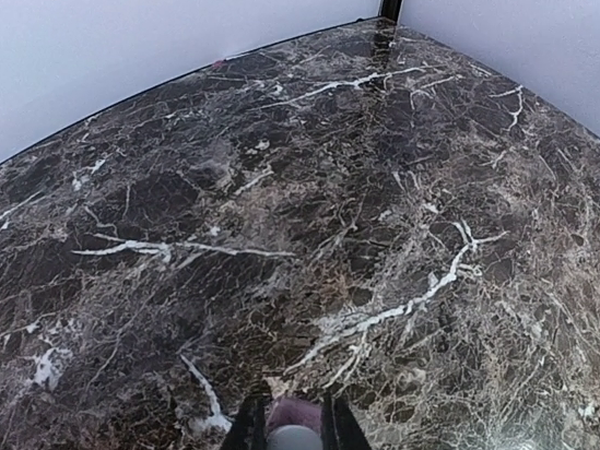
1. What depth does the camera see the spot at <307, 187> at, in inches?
12.5 inches
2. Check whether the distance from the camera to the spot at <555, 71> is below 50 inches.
yes
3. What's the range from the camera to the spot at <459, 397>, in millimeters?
211 millimeters
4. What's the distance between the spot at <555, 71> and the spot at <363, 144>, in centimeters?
45.2 centimeters
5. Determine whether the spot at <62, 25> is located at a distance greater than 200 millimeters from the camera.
yes
